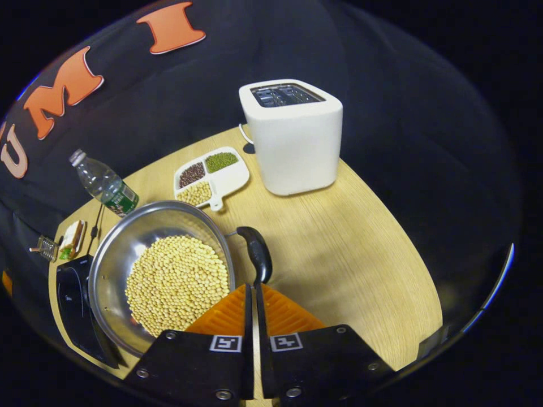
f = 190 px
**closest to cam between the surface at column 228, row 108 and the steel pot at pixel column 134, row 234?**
The steel pot at pixel column 134, row 234.

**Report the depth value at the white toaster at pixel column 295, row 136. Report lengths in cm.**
About 20.1cm.

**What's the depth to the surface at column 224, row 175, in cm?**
About 34.1cm.

